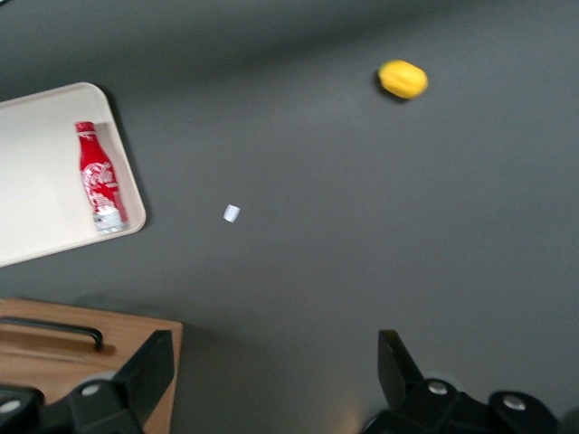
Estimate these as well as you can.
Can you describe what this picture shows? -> A robot's black gripper fingers are seen above a grey surface with a red bottle on a pale tray, a yellow fruit-like object, a small white piece and a wooden item with a black handle.
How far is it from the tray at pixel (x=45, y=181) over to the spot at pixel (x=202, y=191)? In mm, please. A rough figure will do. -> 274 millimeters
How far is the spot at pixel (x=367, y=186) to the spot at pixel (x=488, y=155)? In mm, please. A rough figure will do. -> 234 millimeters
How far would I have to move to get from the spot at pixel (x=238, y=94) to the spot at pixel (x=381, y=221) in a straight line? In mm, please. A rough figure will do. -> 343 millimeters
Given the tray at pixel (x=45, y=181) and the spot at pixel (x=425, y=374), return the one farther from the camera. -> The spot at pixel (x=425, y=374)
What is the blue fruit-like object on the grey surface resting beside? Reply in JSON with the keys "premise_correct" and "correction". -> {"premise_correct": false, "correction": "The fruit-like object is yellow, not blue, and it sits on its own with nothing right beside it."}
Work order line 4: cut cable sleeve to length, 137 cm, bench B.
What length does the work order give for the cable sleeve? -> 137 cm
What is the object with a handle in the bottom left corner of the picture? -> It is a brown wooden item, like a drawer or box, with a black handle.
